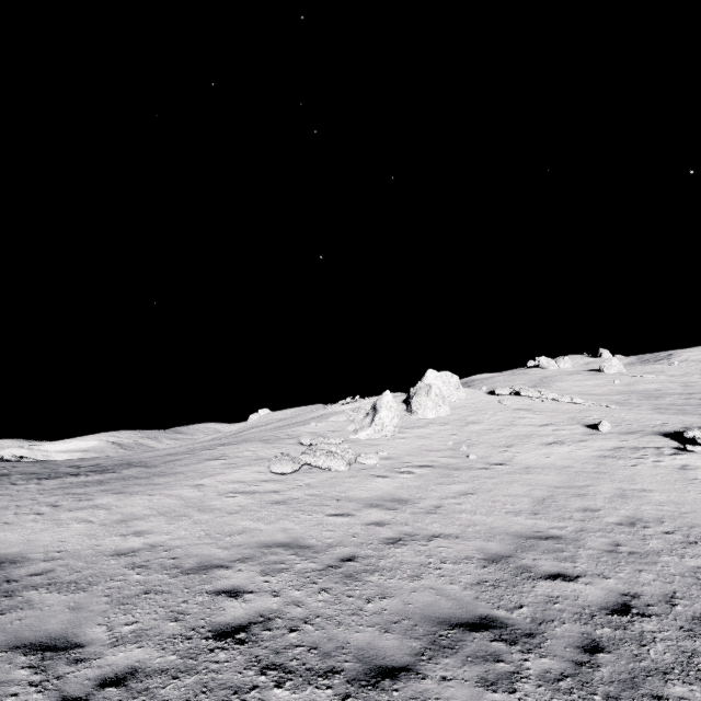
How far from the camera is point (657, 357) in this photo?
7388 cm

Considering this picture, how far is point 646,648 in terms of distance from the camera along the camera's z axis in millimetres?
4504

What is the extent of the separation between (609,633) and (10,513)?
14526mm

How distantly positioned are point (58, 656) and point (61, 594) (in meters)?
1.91

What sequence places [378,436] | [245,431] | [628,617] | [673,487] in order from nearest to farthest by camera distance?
1. [628,617]
2. [673,487]
3. [378,436]
4. [245,431]

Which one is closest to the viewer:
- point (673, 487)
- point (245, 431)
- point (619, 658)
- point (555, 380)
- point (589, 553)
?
point (619, 658)

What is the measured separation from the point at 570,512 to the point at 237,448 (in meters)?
14.5

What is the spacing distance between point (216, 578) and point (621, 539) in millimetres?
8651

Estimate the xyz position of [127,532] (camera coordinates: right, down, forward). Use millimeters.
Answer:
(-5485, 4488, 8625)

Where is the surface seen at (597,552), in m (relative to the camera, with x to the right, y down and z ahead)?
(5.18, 4.23, 7.34)

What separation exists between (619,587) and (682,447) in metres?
12.2

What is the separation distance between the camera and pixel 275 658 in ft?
14.5

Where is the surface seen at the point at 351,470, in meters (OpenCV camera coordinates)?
(0.02, 4.74, 13.85)

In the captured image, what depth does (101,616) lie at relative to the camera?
5262 mm

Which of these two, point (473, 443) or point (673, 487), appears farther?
point (473, 443)

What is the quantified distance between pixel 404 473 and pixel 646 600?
829 centimetres

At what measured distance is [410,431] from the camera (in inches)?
782

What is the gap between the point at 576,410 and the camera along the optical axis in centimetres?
2122

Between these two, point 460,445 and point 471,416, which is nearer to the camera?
point 460,445

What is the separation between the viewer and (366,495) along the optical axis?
11.3 m

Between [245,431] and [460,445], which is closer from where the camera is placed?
[460,445]

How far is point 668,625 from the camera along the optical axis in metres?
4.96

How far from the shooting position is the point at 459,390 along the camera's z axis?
83.1 feet
